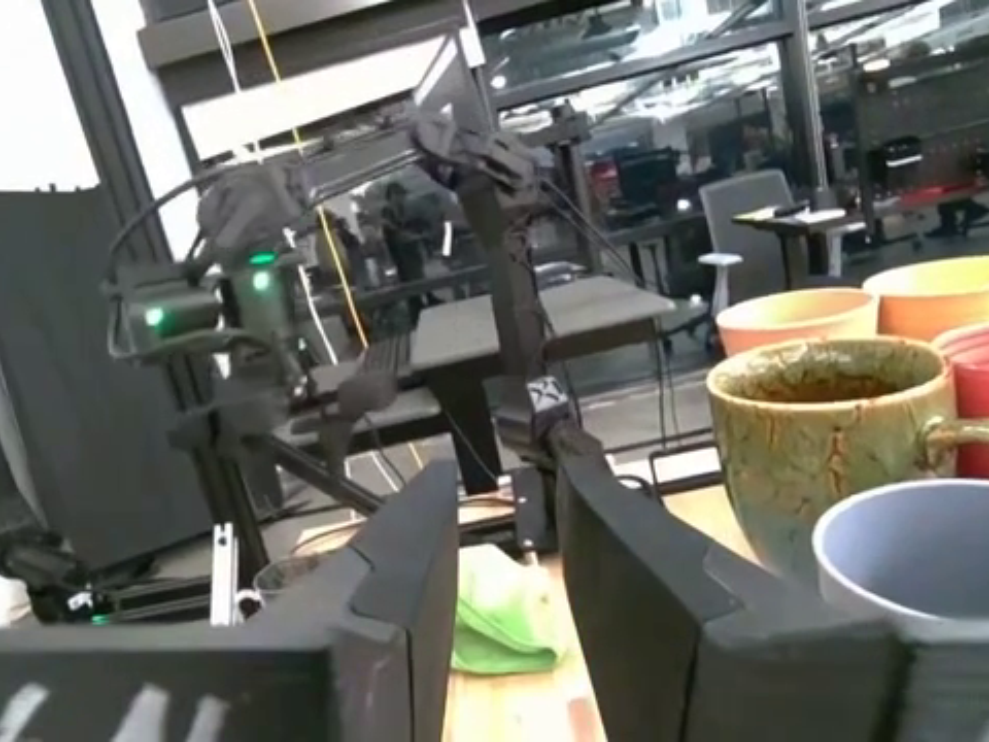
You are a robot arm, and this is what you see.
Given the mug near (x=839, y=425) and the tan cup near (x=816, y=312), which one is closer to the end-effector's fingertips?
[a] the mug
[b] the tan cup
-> a
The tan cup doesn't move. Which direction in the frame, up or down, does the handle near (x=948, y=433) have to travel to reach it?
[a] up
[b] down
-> a
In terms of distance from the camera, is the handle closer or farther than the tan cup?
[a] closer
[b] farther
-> a
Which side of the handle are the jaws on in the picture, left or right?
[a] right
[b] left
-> b
